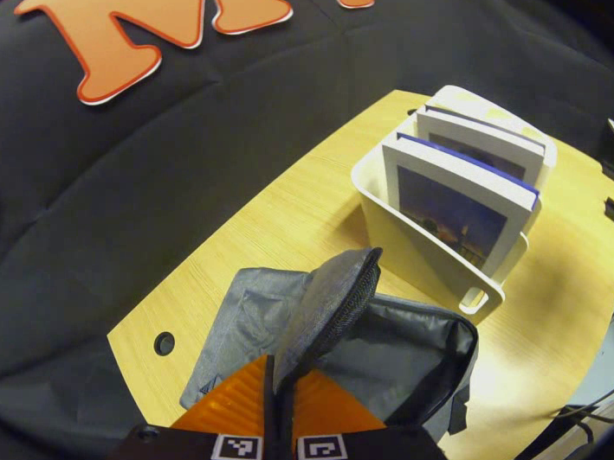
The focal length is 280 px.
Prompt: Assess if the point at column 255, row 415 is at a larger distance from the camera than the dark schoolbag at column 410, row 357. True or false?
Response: False.

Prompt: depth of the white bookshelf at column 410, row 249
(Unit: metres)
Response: 0.341 metres.

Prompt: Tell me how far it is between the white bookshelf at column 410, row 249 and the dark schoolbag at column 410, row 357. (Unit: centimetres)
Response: 16.1 centimetres.

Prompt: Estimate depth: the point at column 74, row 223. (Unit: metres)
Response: 0.318 metres.

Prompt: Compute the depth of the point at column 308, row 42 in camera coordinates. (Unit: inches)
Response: 16.9 inches.

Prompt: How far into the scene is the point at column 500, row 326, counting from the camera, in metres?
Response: 0.326 metres.

